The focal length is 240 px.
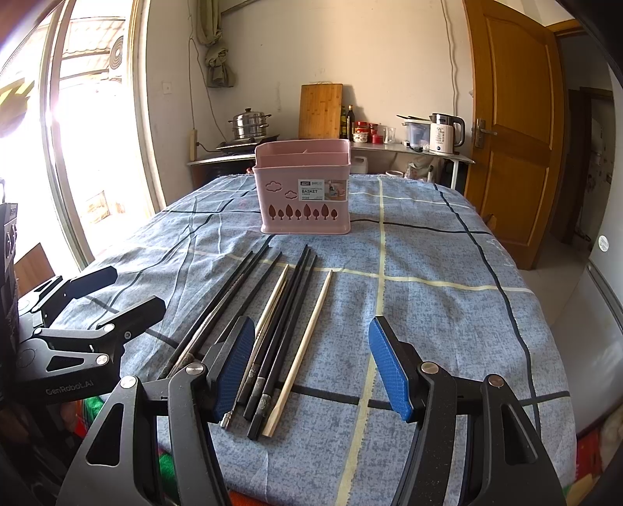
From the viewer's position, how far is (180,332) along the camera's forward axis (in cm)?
21.3

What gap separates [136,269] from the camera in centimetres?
31.3

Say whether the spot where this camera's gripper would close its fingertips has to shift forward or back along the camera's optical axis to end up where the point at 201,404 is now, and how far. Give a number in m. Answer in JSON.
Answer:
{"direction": "back", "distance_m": 0.069}

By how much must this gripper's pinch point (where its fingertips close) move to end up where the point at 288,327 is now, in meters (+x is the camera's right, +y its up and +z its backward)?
(-0.021, -0.025, -0.089)

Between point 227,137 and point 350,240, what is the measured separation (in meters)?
1.88

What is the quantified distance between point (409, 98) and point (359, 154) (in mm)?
579

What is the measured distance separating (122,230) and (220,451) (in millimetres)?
3156

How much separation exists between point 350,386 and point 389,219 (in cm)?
31.5

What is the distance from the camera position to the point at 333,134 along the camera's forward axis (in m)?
1.50

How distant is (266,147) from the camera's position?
380 mm

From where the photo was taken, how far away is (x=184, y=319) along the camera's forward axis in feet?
0.75

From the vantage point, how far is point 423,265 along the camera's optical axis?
0.28 metres

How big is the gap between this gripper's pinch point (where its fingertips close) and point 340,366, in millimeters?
74

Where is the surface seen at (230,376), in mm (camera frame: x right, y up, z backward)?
(-30, -43, -78)

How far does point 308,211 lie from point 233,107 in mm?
1830

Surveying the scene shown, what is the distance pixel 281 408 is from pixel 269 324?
0.09 meters

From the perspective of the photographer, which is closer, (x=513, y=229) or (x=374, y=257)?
(x=374, y=257)

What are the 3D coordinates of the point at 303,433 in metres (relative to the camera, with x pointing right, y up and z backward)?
(-0.004, -0.119, -0.135)

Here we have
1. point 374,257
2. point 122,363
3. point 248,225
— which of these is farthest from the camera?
point 248,225

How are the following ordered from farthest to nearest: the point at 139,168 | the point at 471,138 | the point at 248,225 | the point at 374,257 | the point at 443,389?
1. the point at 139,168
2. the point at 471,138
3. the point at 248,225
4. the point at 374,257
5. the point at 443,389

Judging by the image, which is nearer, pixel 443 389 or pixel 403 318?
pixel 443 389

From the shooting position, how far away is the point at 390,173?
1.54 metres

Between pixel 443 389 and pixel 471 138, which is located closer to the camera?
pixel 443 389

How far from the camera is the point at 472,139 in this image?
102.8 centimetres

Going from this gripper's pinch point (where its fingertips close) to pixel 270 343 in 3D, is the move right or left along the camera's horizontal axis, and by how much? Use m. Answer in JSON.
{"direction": "left", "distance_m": 0.036}

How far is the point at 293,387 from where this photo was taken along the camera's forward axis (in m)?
0.17

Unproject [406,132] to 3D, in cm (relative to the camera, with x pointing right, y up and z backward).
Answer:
(67.8, 90.7, -141.3)
